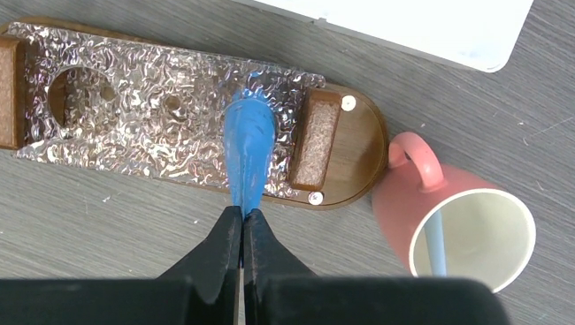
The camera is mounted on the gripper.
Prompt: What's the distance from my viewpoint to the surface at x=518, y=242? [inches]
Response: 10.5 in

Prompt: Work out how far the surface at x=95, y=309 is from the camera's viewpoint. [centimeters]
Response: 3.0 cm

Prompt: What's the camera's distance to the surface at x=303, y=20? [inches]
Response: 11.4 in

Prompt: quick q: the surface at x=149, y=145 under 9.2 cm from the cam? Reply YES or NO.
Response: NO

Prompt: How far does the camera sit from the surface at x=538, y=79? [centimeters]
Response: 34.1 cm

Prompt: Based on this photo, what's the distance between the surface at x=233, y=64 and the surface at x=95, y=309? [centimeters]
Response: 19.2 cm

